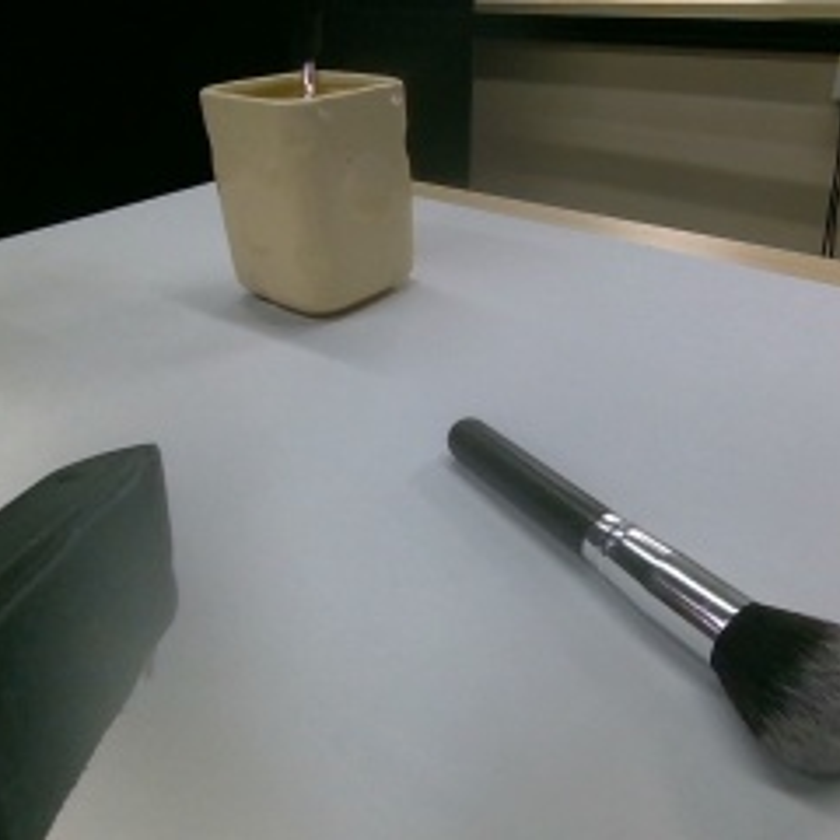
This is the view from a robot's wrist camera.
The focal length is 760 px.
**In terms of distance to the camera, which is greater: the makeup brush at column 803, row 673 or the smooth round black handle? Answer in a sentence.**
Ranking the makeup brush at column 803, row 673 and the smooth round black handle by depth, the farther comes out as the smooth round black handle.

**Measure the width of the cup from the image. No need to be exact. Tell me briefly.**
Measured across, the cup comes to 4 inches.

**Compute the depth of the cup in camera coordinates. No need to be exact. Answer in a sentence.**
From where the picture was taken, the cup is about 14 inches away.

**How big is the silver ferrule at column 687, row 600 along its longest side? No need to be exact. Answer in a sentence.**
In real life, the silver ferrule at column 687, row 600 is about 2 inches long.

